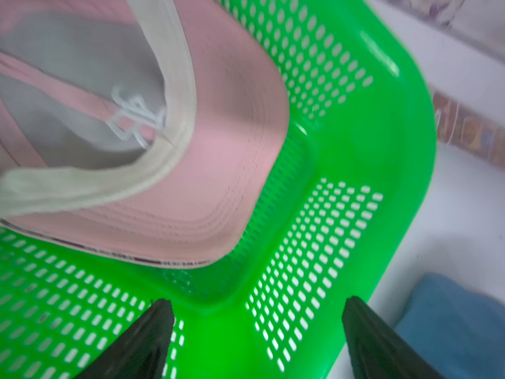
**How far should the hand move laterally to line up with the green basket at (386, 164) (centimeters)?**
Right 9.1 cm.

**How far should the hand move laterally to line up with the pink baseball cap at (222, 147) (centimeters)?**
Left 3.0 cm.

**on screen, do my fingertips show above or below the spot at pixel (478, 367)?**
Above.

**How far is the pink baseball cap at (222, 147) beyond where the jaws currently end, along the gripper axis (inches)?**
4.2 in.

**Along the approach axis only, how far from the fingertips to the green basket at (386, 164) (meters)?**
0.081 m.

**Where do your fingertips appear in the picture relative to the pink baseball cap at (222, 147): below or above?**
Below.

